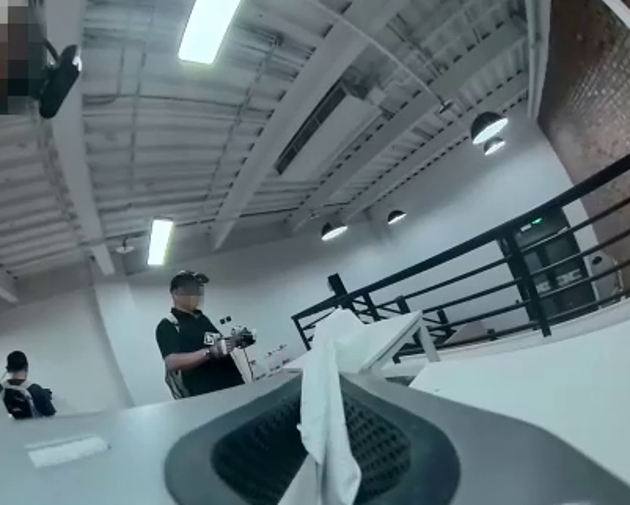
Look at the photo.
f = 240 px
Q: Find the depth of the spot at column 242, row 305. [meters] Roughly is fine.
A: Estimated at 4.07 meters.
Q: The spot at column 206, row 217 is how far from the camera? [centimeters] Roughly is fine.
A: 348 centimeters, roughly.
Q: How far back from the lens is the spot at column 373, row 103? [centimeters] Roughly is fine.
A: That's 211 centimeters.
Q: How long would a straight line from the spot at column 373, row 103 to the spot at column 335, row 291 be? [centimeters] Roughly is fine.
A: ~281 centimeters
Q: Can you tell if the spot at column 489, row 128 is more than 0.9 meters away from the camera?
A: yes
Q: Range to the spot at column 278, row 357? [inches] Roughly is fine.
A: Roughly 156 inches.
